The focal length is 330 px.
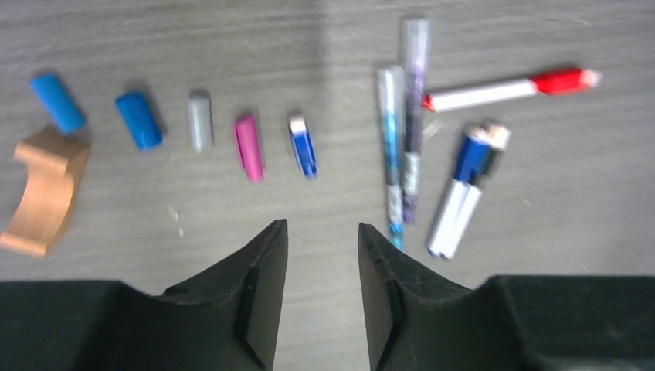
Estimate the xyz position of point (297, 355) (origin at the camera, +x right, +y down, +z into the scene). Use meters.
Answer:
(-0.030, 0.170, 0.336)

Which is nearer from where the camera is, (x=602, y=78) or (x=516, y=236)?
(x=602, y=78)

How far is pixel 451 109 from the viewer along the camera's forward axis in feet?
0.730

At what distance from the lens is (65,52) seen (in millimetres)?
178

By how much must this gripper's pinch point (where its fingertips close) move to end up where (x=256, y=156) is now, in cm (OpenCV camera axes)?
(-4.3, -3.8, 6.3)

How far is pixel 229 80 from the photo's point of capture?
196 millimetres

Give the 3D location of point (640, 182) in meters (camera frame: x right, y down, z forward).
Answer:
(0.261, -0.004, 0.275)

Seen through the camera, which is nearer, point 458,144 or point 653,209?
point 458,144

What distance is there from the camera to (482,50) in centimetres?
20.5

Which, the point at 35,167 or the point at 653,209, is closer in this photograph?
the point at 35,167

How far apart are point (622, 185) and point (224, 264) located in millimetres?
331

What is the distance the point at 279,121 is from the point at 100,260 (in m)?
0.175

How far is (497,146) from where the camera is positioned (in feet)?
0.745

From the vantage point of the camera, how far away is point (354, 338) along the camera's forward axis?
1.095ft

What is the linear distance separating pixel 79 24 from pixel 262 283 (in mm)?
179

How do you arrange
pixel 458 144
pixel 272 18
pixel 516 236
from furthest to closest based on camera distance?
pixel 516 236 > pixel 458 144 > pixel 272 18

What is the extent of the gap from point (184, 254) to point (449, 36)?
0.783ft

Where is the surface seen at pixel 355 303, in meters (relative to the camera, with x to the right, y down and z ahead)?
(0.026, 0.106, 0.307)

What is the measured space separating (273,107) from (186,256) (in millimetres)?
136

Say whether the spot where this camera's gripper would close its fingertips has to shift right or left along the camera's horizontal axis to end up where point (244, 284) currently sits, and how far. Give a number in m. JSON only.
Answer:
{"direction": "left", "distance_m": 0.017}

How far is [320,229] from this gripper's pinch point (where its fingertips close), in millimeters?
110

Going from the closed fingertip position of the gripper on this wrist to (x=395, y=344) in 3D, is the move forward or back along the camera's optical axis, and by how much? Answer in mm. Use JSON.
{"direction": "back", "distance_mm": 81}

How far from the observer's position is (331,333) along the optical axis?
1.065 ft

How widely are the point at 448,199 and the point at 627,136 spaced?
5.66 inches

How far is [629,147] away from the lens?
0.840ft

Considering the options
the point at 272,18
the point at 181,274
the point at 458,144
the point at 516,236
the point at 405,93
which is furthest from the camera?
the point at 516,236

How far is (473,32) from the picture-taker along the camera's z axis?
19.9 centimetres
